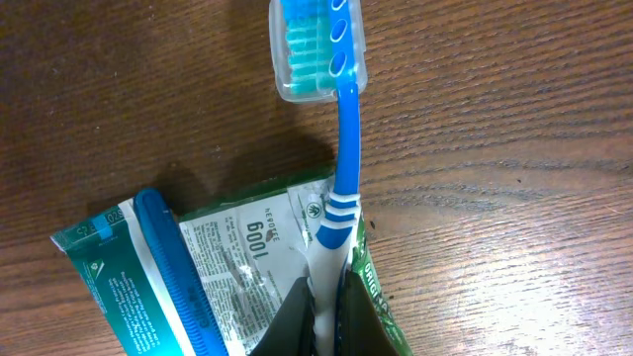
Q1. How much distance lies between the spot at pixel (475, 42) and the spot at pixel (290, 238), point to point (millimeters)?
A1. 90 mm

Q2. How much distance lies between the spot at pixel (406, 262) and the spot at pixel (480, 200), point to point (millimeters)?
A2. 35 mm

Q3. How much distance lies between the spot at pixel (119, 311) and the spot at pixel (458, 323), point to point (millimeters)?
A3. 127 mm

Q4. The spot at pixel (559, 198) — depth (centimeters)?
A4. 11.2 cm

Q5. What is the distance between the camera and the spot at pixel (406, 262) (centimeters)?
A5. 12.0 cm

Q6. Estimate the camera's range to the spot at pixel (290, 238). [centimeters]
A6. 9.0 cm

